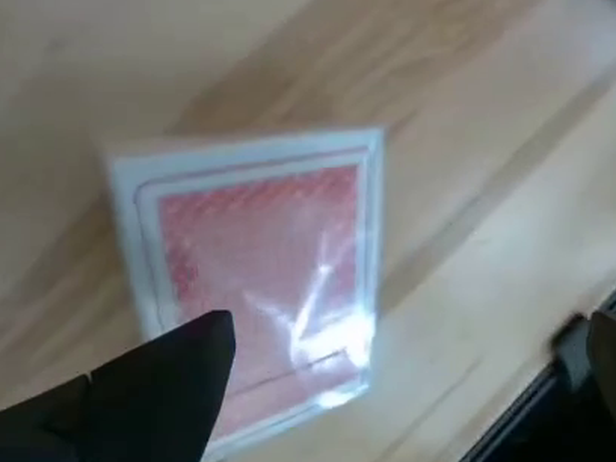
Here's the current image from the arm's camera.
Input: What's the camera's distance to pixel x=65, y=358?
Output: 135 mm
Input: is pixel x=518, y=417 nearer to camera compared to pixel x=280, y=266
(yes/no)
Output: no
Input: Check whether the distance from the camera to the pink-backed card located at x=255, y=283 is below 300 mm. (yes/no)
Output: yes
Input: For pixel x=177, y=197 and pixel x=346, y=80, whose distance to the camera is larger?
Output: pixel x=346, y=80
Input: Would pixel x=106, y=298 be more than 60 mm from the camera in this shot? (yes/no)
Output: yes
